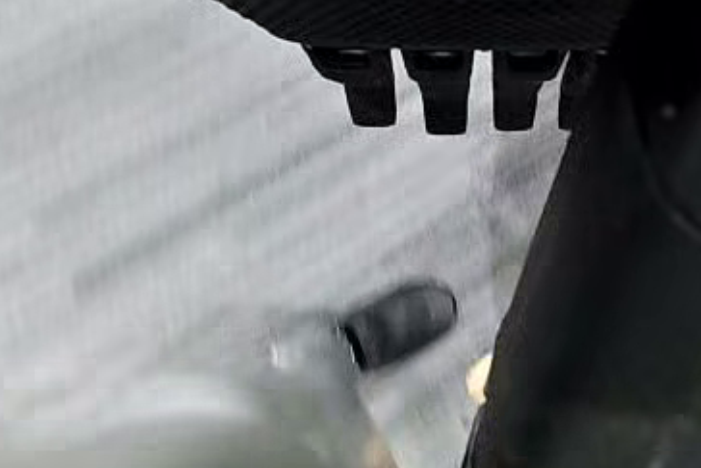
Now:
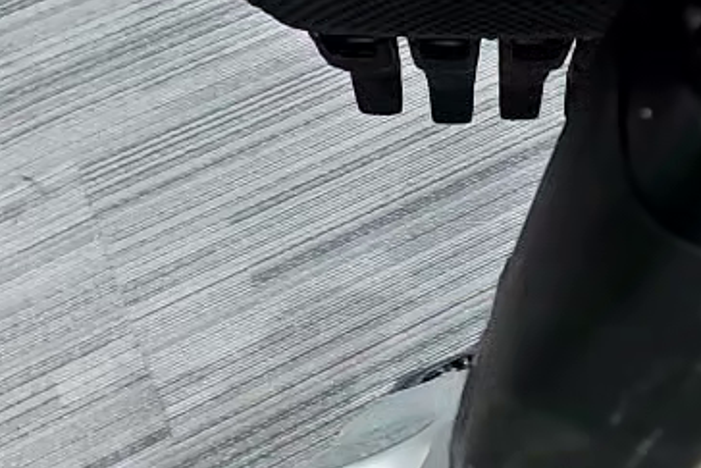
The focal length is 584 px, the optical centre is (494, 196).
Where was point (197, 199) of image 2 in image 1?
[0, 213]
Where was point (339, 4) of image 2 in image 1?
on the gripper
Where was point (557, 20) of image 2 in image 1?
on the gripper
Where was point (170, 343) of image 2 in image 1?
out of view
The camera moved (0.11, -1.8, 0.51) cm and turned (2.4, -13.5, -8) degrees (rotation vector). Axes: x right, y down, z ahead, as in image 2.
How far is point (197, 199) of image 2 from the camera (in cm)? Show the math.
In image 1: (0, 213)
Lens distortion: small
With the camera's turn undone = (0, 213) rotated by (-2.4, 13.5, 8) degrees = (200, 183)
Shift in y = 183 - 199 = -16 px
Pixels from centre = 183 - 196 = -13 px
Depth = (focal length · move down - pixels from centre · move ahead) / shift = (584 · (-1.8) - (-13) · 0.51) / (-16) = (-1051.2 - (-6.63)) / (-16) = -1044.57 / (-16) = 65.3 cm
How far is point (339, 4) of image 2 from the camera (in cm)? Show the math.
In image 1: it moves with the camera, so can't triangulate
Depth by eye ≈ 7.5 cm
